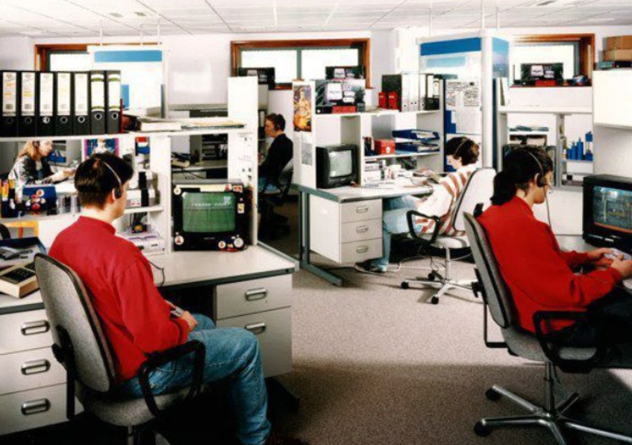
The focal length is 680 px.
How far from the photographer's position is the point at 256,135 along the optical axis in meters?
3.47

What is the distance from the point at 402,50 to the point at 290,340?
7204mm

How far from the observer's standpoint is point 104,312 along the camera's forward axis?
6.96 feet

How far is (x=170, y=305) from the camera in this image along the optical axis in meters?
2.55

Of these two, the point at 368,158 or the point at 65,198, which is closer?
the point at 65,198

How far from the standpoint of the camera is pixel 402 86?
19.1ft

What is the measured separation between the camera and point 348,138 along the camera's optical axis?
5.48 m

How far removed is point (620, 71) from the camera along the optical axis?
3224mm

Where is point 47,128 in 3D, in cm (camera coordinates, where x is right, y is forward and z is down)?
(-117, 296, -41)

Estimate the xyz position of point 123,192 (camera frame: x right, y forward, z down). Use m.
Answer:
(-0.67, 2.38, -0.11)

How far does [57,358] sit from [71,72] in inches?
53.5

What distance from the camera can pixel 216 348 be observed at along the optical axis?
7.76ft

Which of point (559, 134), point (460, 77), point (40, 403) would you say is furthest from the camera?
point (460, 77)

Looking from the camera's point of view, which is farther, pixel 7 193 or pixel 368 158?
pixel 368 158

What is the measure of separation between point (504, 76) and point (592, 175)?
120 inches

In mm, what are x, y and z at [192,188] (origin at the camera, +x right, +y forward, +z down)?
(-609, 3342, -167)

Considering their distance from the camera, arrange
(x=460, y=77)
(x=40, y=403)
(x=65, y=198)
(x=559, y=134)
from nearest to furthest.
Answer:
1. (x=40, y=403)
2. (x=65, y=198)
3. (x=559, y=134)
4. (x=460, y=77)

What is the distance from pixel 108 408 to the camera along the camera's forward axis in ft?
7.20

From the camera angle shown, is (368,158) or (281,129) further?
(281,129)

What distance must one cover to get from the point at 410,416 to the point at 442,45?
4.41 metres

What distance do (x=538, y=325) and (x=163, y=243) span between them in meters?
1.76

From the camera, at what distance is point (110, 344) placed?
2.14 m

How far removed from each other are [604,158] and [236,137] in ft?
6.29
